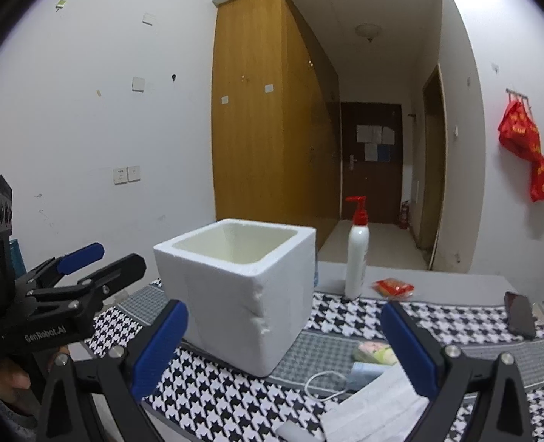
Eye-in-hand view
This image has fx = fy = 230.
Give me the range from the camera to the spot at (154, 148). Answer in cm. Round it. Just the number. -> 121
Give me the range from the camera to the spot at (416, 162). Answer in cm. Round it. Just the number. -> 288
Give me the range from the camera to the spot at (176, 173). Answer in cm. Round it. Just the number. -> 140
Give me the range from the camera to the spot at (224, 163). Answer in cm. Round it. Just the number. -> 168
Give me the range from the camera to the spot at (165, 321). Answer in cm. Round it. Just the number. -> 9
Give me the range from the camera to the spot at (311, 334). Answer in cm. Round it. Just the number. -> 34
